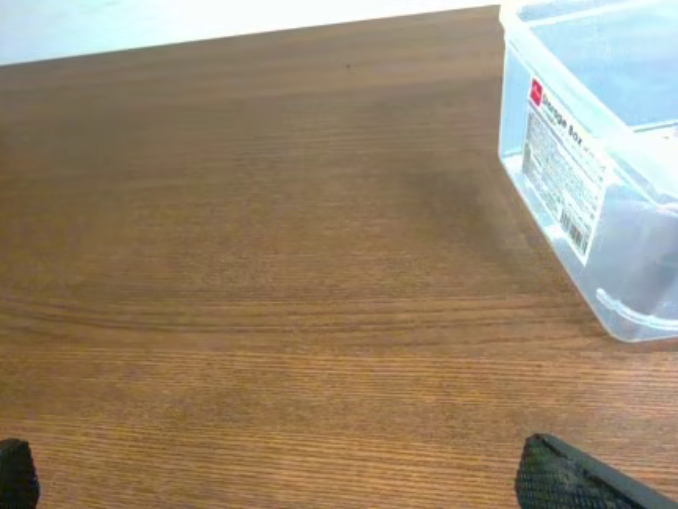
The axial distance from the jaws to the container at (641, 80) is 26.5 cm.
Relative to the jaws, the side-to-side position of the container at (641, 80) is 22.3 cm to the right.
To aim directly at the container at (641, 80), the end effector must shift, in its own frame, up.
